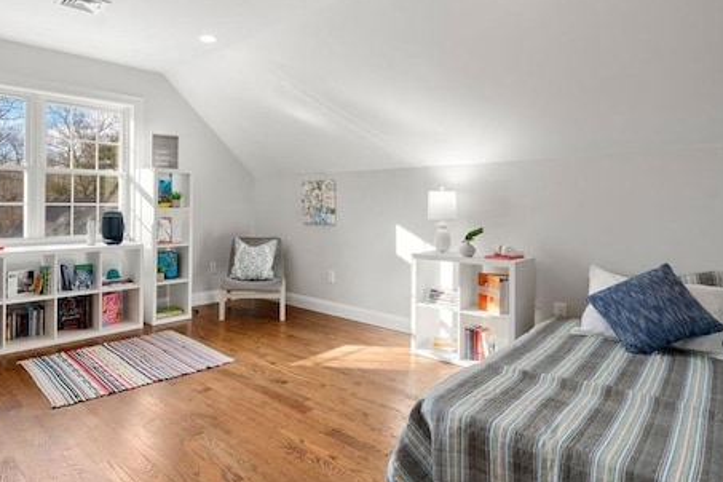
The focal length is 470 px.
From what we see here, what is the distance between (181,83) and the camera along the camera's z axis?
14.7 feet

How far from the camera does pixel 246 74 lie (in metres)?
3.94

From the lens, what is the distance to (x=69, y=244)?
385cm

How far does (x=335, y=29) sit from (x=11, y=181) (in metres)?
3.02

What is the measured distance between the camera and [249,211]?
5.52m

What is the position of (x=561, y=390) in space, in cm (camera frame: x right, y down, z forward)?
(81, 61, 210)

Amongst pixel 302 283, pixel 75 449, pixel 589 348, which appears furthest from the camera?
pixel 302 283

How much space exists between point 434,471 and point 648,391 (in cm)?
99

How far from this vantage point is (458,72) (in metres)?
3.08

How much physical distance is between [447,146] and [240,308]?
2.76 m

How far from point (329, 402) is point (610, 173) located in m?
2.37

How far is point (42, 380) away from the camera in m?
2.86

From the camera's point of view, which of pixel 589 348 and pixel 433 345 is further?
pixel 433 345

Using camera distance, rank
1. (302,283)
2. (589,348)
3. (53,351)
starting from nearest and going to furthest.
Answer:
(589,348) → (53,351) → (302,283)

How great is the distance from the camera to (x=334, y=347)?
3861mm

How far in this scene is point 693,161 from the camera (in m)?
3.06

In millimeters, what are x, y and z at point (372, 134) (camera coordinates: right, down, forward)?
(83, -935, 4059)

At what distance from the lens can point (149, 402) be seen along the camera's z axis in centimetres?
269

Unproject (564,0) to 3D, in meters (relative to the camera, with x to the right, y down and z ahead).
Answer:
(1.03, -1.24, 2.45)

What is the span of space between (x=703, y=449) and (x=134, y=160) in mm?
4480

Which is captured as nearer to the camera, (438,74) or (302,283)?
(438,74)

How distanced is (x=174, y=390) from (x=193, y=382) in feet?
0.52

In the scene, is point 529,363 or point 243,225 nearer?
point 529,363
